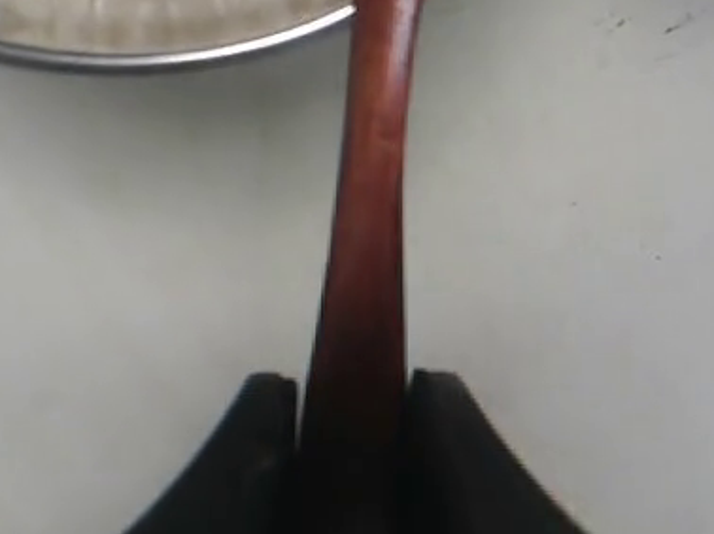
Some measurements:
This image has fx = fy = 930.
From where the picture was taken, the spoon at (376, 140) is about 10.2 cm away.
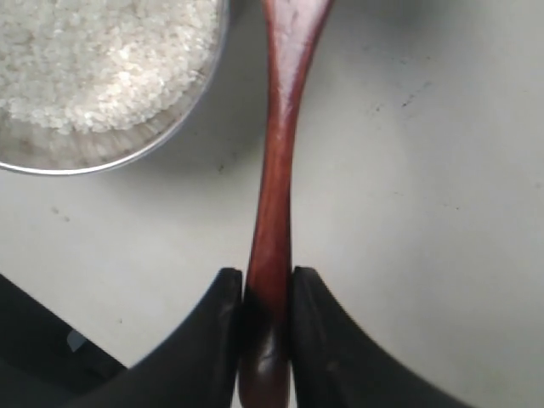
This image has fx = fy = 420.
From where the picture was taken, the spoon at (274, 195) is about 10.4 cm away.
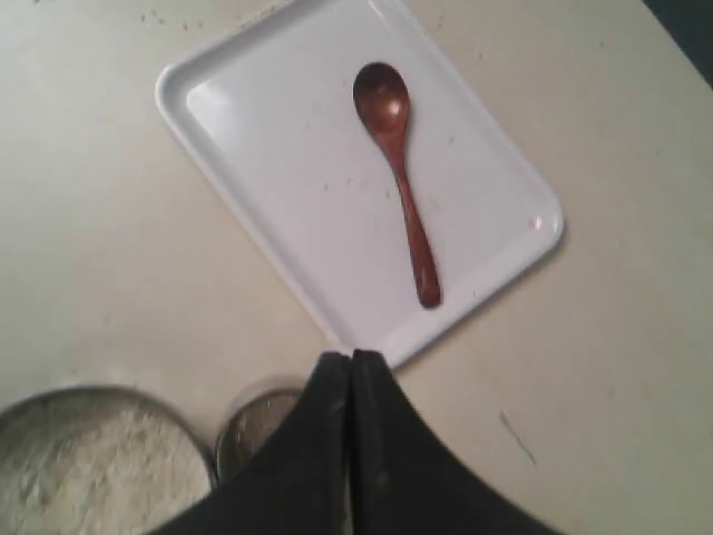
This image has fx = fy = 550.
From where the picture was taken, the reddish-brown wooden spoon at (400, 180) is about 38.2 cm away.
